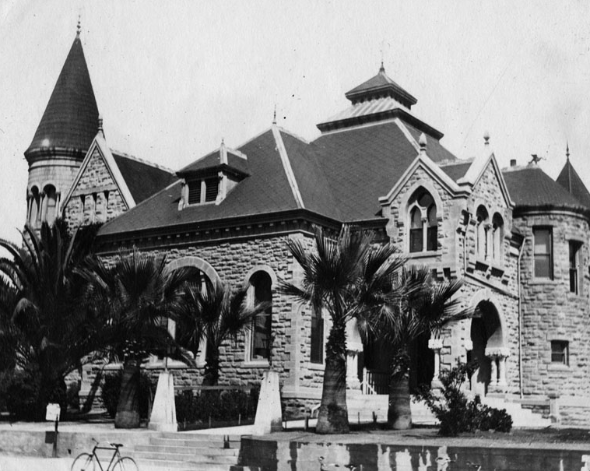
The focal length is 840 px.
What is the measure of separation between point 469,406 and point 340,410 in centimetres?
321

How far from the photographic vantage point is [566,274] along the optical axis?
32885mm

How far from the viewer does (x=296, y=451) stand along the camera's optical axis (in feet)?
60.2

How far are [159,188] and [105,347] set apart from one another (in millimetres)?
13710

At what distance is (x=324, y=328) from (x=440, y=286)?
6.73 metres

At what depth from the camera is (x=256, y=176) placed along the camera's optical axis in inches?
1261

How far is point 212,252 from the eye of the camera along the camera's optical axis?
3099 cm

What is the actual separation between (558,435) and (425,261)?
28.1 ft

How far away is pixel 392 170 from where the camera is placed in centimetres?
3270

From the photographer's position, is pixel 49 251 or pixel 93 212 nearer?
pixel 49 251

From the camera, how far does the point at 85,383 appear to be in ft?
110

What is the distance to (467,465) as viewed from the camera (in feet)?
53.4

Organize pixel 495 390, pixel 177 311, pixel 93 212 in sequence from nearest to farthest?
pixel 177 311 < pixel 495 390 < pixel 93 212

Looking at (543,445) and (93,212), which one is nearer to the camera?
(543,445)

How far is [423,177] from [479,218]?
276cm

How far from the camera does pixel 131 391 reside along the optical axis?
23.9 m

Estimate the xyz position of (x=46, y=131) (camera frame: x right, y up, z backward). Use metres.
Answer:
(-12.29, 5.15, -41.59)

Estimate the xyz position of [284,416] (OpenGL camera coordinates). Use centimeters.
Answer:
(-33, -571, -2657)

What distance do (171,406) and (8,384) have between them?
685 cm

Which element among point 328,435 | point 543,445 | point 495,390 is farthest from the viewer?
point 495,390

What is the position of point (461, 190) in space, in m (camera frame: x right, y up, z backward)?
(5.51, 1.50, -27.93)

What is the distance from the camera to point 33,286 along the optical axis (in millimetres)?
28699

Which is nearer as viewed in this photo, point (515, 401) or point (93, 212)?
point (515, 401)
